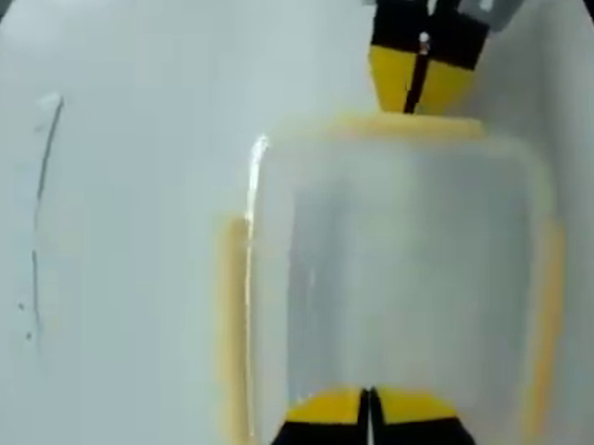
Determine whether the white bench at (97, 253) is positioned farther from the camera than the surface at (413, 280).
yes
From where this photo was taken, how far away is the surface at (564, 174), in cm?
Its depth is about 17.5 cm.
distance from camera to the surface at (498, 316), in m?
It's 0.177 m away.
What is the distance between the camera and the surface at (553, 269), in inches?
6.7 in or so.
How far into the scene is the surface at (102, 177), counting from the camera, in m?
That's 0.250 m.
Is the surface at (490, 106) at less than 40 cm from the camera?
yes
